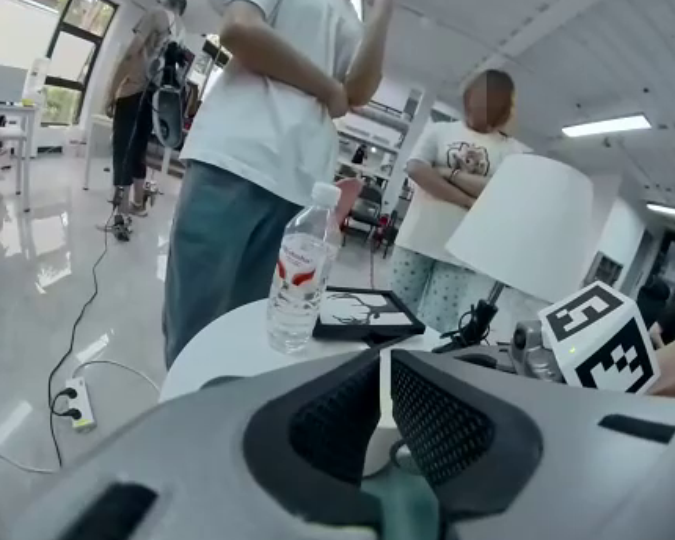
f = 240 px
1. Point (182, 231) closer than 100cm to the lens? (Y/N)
Y.
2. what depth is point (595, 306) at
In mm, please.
I'd estimate 104mm.
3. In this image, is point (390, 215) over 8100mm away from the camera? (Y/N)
N.
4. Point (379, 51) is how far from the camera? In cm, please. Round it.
42cm.
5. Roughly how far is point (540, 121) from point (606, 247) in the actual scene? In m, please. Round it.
Looks like 2.50m.
